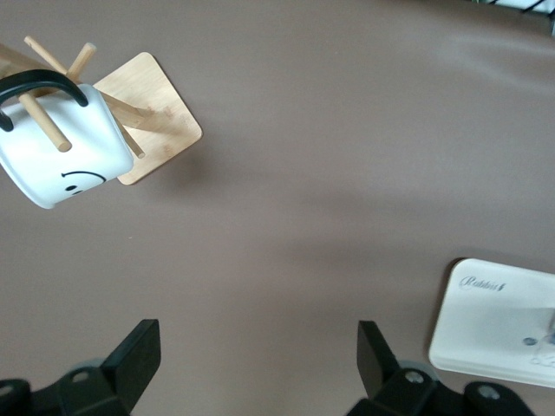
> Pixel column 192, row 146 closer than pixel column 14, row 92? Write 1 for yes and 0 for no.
0
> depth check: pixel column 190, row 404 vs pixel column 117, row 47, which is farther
Pixel column 190, row 404.
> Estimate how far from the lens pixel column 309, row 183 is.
58.4 cm.
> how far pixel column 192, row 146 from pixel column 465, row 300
57.0 cm.
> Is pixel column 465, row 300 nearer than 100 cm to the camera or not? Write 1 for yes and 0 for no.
1
